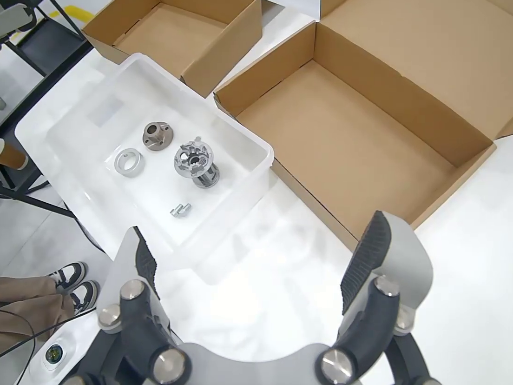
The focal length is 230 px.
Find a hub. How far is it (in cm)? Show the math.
Location: (156, 136)
Edges: (142, 136), (173, 136)
Size in the image = 173 − 142 = 31 px
Real size ≈ 5.1 cm
Depth = focal length × real size ÷ size in the image = 230 × 5.1 ÷ 31 = 37.8 cm
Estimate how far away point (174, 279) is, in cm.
32.4
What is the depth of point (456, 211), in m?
0.314
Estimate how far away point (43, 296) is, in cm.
78.2
